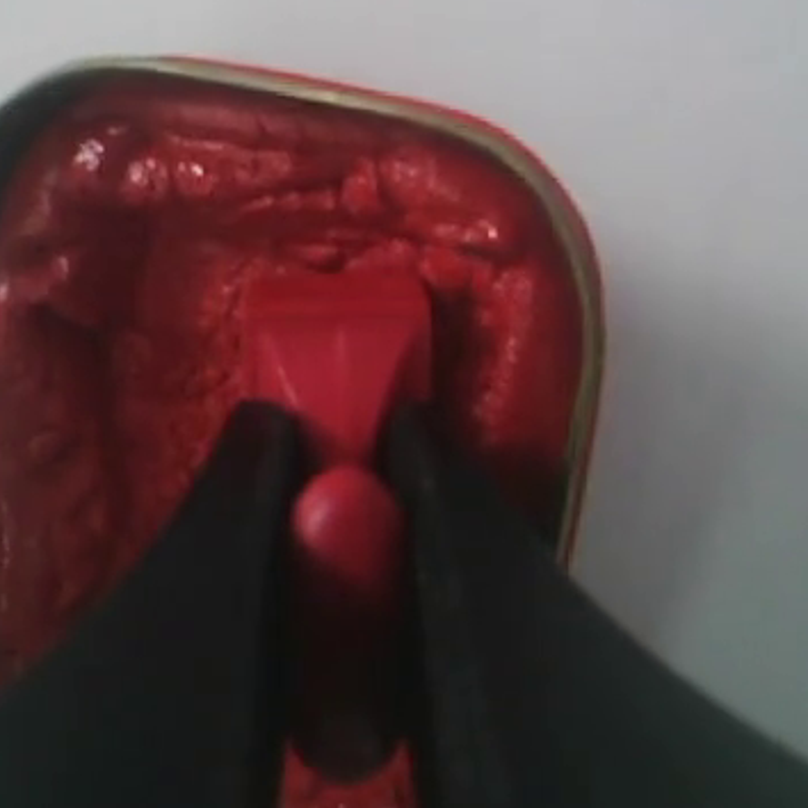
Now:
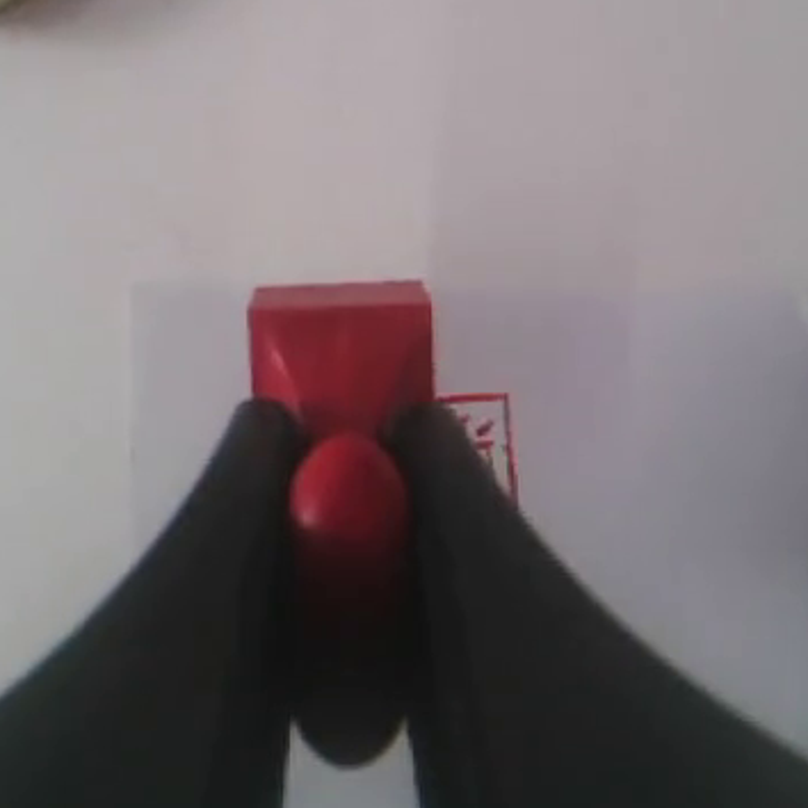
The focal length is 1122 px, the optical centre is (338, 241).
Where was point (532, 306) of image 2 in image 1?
out of view
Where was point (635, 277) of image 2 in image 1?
out of view
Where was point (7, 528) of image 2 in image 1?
out of view
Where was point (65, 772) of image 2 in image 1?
on the gripper
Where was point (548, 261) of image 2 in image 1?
out of view
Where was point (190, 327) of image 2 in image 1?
out of view
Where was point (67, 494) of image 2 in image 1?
out of view
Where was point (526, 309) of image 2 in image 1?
out of view
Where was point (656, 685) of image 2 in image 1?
on the gripper
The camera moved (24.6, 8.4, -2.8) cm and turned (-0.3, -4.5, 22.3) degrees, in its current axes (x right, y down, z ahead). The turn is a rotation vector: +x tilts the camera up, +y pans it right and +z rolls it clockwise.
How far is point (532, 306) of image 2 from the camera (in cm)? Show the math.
Match in image 1: out of view, so can't triangulate
Depth ≈ 18.4 cm
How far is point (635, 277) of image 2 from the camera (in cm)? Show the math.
Match in image 1: out of view, so can't triangulate
Depth ≈ 18.2 cm
